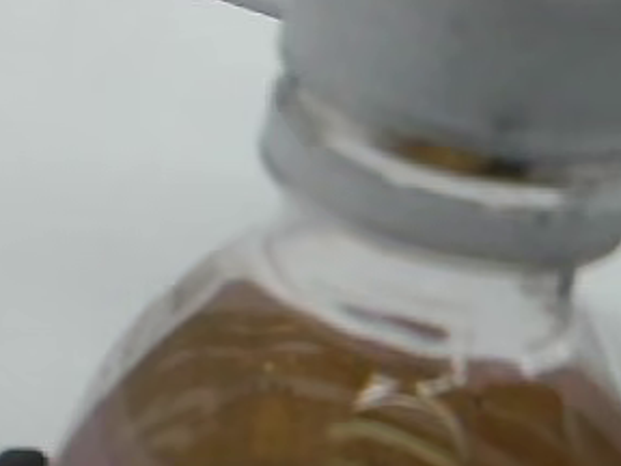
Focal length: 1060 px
Input: Give me the range from the camera to point (143, 7).
Options: 267.6 cm | 67.4 cm | 169.0 cm | 106.7 cm
Output: 67.4 cm
Input: Work out whether point (70, 277) or point (270, 52) is the more distant one.
Options: point (270, 52) | point (70, 277)
Output: point (270, 52)
Input: Estimate the camera's range to point (63, 367).
Options: 34.7 cm | 71.8 cm
Output: 34.7 cm
Input: Under 18 cm from the camera, point (95, 329)?
Options: No | Yes
Output: No
Input: From the camera, how far is point (115, 35)?
Options: 62.0 cm | 16.3 cm | 31.8 cm
Output: 62.0 cm
Input: What's the camera's distance to point (104, 279)?
Options: 9.1 cm | 39.6 cm | 18.9 cm | 4.3 cm
Output: 39.6 cm
